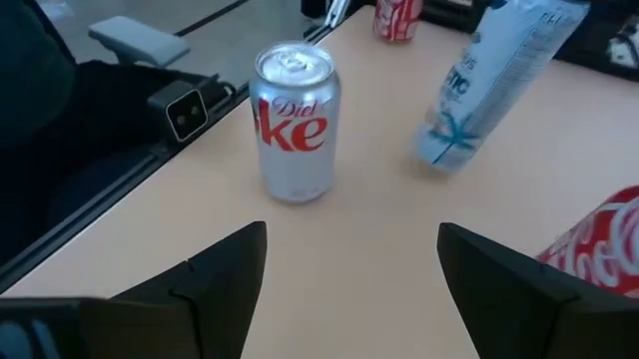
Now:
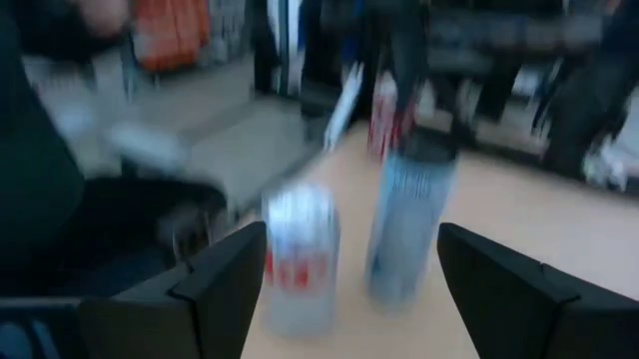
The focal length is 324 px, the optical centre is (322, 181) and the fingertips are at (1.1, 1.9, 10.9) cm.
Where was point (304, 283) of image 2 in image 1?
[302, 144]
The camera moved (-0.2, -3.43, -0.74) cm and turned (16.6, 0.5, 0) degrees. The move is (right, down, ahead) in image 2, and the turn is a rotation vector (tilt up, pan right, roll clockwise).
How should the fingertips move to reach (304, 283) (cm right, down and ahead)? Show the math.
Match in image 1: (302, 144)
Lens distortion: small
Without the rotation = (302, 144) rotated by (-16.6, -0.5, 0) degrees = (299, 239)
Disparity in y = 239 - 283 = -44 px
Pixels from centre = 239 - 181 = 58 px
Depth = (focal length * move down - pixels from centre * move ahead) / disparity = (324 * (-3.43) - 58 * (-0.74)) / (-44) = (-1111.32 - (-42.92)) / (-44) = -1068.4 / (-44) = 24.3 cm
Right of the camera = (x - centre x) * depth / focal length = (304 - 322) * 24.3 / 324 = -1.4 cm
Down from the camera = (y - centre y) * depth / focal length = (283 - 181) * 24.3 / 324 = 7.6 cm
Offset = (right, down, depth) - fingertips = (-1.4, 7.6, 24.3) - (1.1, 1.9, 10.9) = (-2.5, 5.7, 13.4) cm
Between the fingers? no
